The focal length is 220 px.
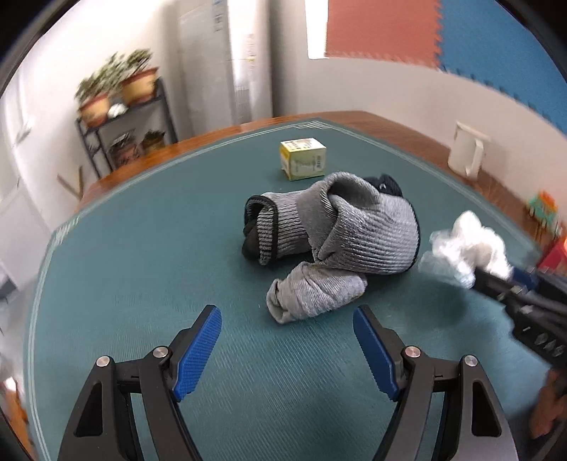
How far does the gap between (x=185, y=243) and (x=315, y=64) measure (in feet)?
3.553

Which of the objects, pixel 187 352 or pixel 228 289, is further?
pixel 228 289

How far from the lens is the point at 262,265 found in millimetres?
190

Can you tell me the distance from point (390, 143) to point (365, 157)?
12.7 cm

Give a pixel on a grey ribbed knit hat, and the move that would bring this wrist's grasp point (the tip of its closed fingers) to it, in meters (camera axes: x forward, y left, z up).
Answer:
(354, 227), offset (-0.010, -0.040, 0.047)

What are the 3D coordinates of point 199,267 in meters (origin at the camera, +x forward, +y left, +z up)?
(0.193, 0.080, -0.018)

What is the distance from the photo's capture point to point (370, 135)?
42.9 cm

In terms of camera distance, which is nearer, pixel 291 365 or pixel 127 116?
pixel 291 365

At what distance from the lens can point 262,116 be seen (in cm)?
115.1

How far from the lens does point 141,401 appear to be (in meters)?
0.106

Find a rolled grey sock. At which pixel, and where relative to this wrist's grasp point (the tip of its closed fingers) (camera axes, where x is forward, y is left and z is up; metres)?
[315, 291], offset (-0.002, -0.019, 0.009)

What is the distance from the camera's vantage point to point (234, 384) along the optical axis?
0.398 ft

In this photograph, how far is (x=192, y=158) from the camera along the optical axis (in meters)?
0.393

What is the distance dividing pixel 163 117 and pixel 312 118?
124.7cm

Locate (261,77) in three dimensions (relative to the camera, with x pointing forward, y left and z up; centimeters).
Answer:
(97.4, 13.9, 98.8)

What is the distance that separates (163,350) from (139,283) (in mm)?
151

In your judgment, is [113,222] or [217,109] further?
[217,109]

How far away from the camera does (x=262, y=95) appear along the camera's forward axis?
41.89 inches

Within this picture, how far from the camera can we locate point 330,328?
0.480 ft
